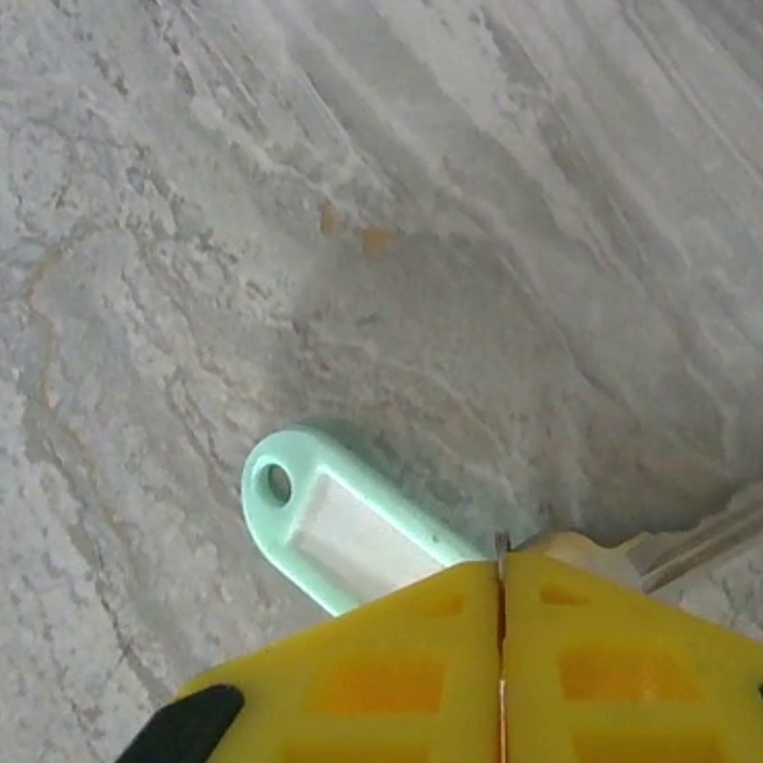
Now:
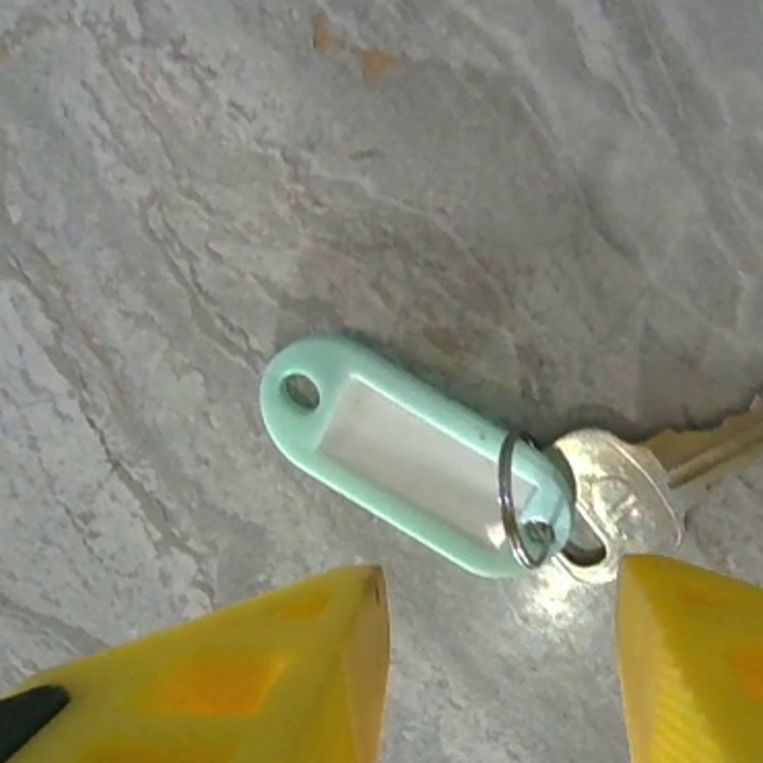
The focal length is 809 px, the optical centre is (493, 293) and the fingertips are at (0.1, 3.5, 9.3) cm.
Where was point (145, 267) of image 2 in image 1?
[167, 440]
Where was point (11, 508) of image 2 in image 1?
[17, 708]
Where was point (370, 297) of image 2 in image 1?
[375, 455]
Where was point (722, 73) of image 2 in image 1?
[677, 222]
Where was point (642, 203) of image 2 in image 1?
[621, 345]
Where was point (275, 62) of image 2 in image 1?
[288, 246]
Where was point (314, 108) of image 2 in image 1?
[322, 282]
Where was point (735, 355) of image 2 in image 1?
[727, 486]
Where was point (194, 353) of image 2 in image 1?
[209, 524]
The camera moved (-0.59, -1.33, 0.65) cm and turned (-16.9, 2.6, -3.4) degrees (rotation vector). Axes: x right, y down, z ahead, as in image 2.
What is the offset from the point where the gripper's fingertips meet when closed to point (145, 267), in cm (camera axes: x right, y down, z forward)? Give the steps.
Same point in image 1: (167, 440)
Lens distortion: small
Corrected for the turn = (167, 440) rotated by (16.9, -2.6, 3.4) degrees = (124, 179)
Shift in y = 179 - 267 = -88 px
Pixels from centre = 179 - 293 = -114 px
Depth = (focal length * move down - pixels from centre * move ahead) / shift = (809 * (-1.33) - (-114) * 0.65) / (-88) = (-1075.97 - (-74.1)) / (-88) = -1001.87 / (-88) = 11.4 cm
Right of the camera = (x - centre x) * depth / focal length = (145 - 493) * 11.4 / 809 = -4.9 cm
Down from the camera = (y - centre y) * depth / focal length = (267 - 293) * 11.4 / 809 = -0.4 cm
Offset = (right, down, depth) - fingertips = (-4.9, -0.4, 11.4) - (0.1, 3.5, 9.3) = (-5.0, -3.9, 2.1) cm
Between the fingers? no
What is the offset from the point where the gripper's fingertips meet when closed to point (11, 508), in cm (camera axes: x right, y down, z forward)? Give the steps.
Same point in image 1: (17, 708)
Lens distortion: small
Corrected for the turn = (17, 708) rotated by (16.9, -2.6, 3.4) degrees = (-2, 419)
Shift in y = 419 - 508 = -89 px
Pixels from centre = 419 - 293 = 126 px
Depth = (focal length * move down - pixels from centre * move ahead) / shift = (809 * (-1.33) - 126 * 0.65) / (-89) = (-1075.97 - 81.9) / (-89) = -1157.87 / (-89) = 13.0 cm
Right of the camera ~ -7.9 cm
Down from the camera ~ 3.5 cm
Offset = (right, down, depth) - fingertips = (-7.9, 3.5, 13.0) - (0.1, 3.5, 9.3) = (-8.0, 0.0, 3.7) cm
Between the fingers? no
